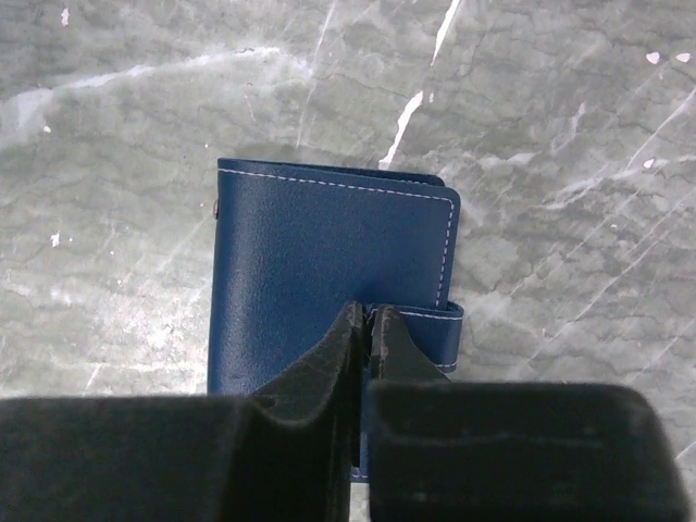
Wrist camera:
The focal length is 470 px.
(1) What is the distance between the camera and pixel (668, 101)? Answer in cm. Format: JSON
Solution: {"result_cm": 15.2}
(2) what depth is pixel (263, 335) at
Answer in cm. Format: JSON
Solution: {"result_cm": 15.8}
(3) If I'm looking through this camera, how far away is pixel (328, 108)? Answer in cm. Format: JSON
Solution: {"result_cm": 15.7}
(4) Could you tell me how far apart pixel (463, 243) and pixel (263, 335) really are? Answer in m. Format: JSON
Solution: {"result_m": 0.075}
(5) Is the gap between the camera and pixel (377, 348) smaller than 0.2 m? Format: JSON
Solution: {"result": true}
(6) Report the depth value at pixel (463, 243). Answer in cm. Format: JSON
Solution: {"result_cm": 16.2}
